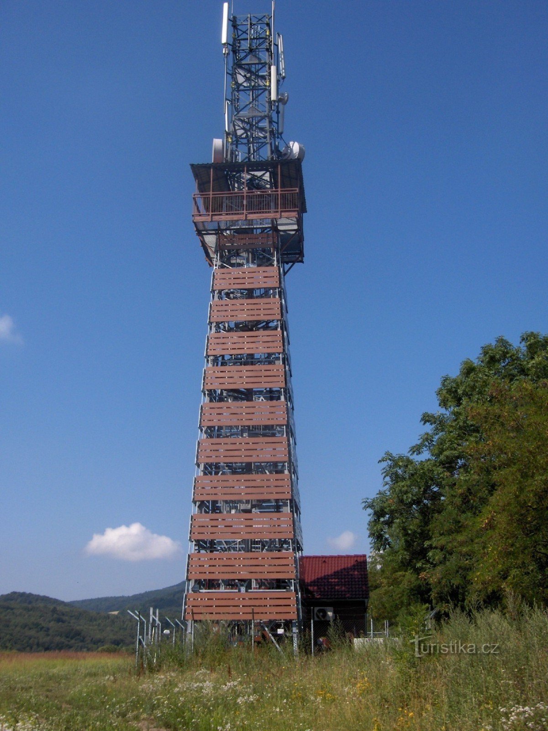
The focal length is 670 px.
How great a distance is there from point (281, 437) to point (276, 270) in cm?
909

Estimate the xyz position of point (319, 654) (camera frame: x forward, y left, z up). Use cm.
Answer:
(2031, -138, -875)

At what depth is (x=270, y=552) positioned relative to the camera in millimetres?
28406

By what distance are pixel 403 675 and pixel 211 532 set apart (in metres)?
18.5

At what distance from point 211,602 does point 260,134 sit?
81.4 ft

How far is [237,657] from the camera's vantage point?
650 inches

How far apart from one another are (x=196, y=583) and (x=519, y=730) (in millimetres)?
21605

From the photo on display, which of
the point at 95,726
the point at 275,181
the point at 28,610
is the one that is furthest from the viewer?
the point at 28,610

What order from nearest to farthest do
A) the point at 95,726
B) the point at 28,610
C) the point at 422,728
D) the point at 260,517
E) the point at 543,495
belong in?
the point at 422,728, the point at 95,726, the point at 543,495, the point at 260,517, the point at 28,610

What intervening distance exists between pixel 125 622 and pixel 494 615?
70622 mm

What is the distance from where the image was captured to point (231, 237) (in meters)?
35.2

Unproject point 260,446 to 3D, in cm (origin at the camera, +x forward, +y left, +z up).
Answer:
(2981, 58, -359)

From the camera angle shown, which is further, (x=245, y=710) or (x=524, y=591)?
(x=524, y=591)

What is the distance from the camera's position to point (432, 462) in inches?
1067

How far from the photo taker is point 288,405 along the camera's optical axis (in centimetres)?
3145

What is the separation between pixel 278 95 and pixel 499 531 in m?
29.2

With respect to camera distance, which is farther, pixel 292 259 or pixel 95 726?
pixel 292 259

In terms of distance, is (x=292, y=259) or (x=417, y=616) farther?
(x=292, y=259)

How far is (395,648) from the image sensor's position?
11.9 m

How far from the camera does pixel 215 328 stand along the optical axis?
33219 millimetres

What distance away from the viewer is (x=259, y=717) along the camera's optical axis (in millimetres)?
11062

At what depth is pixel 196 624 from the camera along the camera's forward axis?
20.6 m

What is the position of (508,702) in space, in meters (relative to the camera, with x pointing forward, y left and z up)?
(9.10, -3.19, -4.58)
